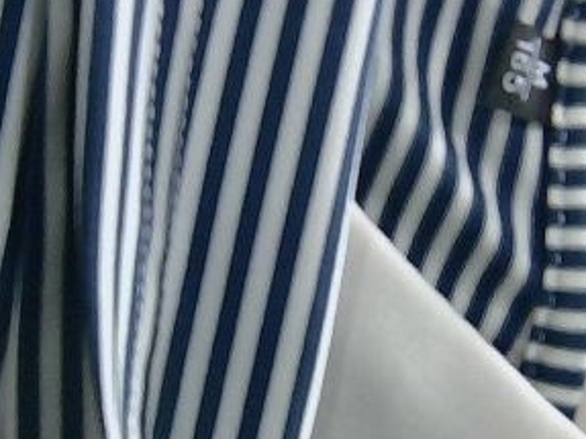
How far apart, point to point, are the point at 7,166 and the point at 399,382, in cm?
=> 6.7 cm
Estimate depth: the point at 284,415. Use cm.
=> 13.6 cm
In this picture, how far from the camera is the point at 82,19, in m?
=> 0.123 m
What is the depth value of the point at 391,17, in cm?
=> 15.1 cm
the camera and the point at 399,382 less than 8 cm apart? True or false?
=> False
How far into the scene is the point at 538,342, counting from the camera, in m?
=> 0.158 m
